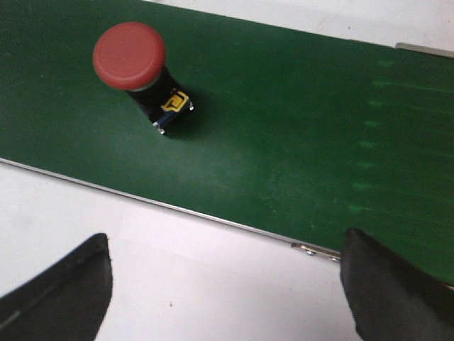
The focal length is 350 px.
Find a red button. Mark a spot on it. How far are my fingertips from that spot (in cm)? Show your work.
Where the fingertips would meet: at (233, 258), depth ≈ 11.7 cm
Red button: at (130, 51), depth ≈ 17.1 cm
Ahead = object depth − fingertip depth = 17.1 − 11.7 = 5.4 cm
Right of the fingertips ≈ -4.9 cm
Down from the fingertips ≈ -8.6 cm
Total distance = √(ahead² + right² + down²) = √(5.4² + (-4.9)² + (-8.6)²) = 11.3 cm
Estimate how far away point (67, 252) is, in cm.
30.5
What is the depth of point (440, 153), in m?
0.228
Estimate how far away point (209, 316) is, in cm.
28.3
